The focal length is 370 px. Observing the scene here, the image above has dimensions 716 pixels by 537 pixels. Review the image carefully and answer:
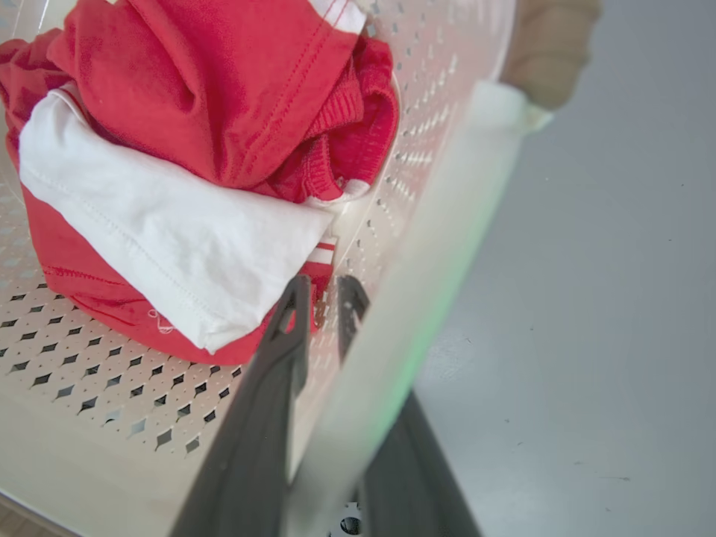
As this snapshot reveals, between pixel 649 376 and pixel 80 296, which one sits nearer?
pixel 80 296

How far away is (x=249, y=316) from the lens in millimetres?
163

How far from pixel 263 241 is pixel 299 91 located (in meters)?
0.07

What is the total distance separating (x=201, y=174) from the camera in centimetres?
16.0

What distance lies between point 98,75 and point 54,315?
125 millimetres

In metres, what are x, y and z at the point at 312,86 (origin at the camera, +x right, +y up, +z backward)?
(-0.020, 0.079, -0.157)

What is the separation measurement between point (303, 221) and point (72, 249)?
121mm

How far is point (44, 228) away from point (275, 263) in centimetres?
12.5

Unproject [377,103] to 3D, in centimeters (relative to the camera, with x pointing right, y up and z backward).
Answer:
(0.9, 7.8, -17.4)

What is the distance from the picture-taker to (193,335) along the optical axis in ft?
0.53

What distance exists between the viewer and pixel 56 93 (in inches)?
5.99

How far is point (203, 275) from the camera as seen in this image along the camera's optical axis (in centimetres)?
15.9

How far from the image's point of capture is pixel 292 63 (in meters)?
0.15

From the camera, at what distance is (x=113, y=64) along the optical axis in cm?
14.9

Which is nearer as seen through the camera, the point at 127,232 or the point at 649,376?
the point at 127,232

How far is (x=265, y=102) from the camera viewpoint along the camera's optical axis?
15.8 cm

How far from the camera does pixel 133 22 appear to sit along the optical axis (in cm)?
15.4

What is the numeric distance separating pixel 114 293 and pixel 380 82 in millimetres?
166

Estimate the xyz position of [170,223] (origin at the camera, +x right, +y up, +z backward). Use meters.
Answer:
(-0.084, 0.021, -0.157)

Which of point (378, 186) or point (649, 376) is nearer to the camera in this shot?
point (378, 186)
